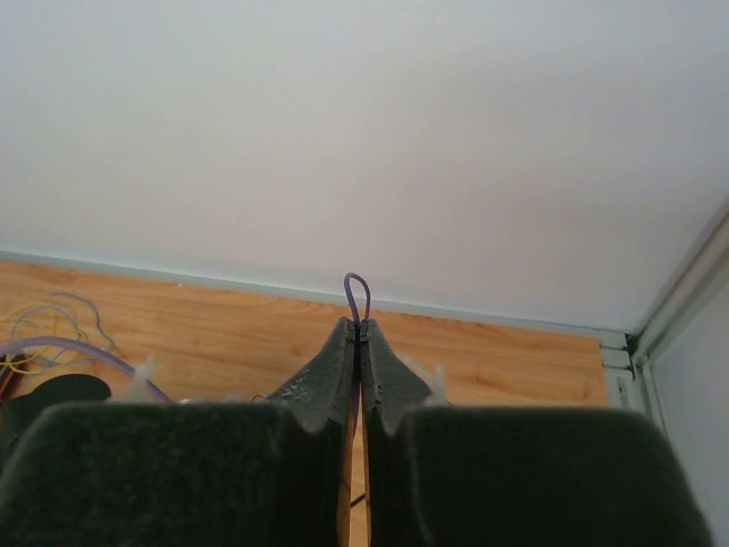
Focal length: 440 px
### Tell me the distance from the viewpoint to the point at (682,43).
34 centimetres.

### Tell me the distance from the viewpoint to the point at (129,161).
57 centimetres.

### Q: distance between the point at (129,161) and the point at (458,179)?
42 centimetres.

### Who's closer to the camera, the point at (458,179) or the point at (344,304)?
The point at (458,179).

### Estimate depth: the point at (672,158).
41 centimetres.

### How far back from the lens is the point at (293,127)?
48 centimetres.

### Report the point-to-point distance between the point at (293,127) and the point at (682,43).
35 centimetres.

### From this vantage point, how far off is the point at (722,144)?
40 centimetres.

